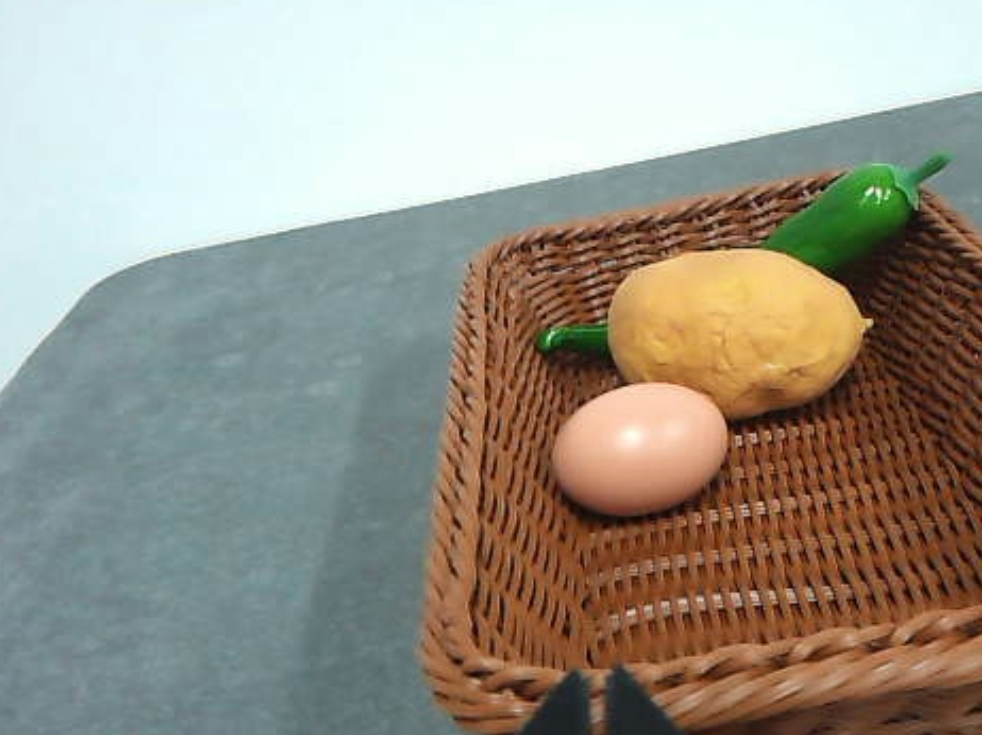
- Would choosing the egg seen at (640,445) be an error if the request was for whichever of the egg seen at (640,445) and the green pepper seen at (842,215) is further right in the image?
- Yes
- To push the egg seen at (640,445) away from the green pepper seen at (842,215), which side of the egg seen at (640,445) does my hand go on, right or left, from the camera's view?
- Right
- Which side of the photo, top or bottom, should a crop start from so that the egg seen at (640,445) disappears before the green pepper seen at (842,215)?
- Bottom
